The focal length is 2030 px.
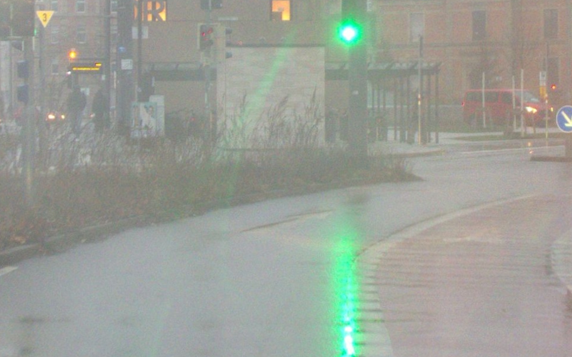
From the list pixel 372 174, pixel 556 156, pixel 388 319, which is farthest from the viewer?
pixel 556 156

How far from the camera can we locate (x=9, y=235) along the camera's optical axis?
18.7 m

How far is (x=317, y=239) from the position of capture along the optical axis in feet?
76.4

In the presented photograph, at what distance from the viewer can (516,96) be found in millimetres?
46151

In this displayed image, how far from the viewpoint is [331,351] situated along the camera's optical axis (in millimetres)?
18722

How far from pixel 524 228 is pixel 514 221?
28 cm

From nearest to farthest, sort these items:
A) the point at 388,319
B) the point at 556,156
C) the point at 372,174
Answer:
1. the point at 388,319
2. the point at 372,174
3. the point at 556,156

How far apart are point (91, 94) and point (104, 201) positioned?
997mm

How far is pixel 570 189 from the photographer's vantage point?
4605 cm

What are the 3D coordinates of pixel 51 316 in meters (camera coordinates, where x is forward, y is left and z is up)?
(18.77, 2.17, -1.27)

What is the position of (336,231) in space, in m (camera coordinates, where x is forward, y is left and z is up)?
(19.08, -0.47, -0.49)

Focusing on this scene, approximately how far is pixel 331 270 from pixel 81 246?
2338mm

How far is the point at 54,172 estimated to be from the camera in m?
18.8

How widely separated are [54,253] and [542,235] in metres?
28.3

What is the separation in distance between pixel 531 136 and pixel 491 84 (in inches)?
57.8

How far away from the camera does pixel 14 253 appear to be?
18745mm

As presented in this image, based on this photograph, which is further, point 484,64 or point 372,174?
point 484,64

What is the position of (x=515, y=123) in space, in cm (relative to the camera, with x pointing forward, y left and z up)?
(4607, -516, 124)

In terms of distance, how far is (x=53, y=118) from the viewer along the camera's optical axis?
1880 cm

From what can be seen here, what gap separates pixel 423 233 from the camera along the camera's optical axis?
46301 millimetres

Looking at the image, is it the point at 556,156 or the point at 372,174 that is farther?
the point at 556,156

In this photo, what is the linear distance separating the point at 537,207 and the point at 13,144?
93.7ft
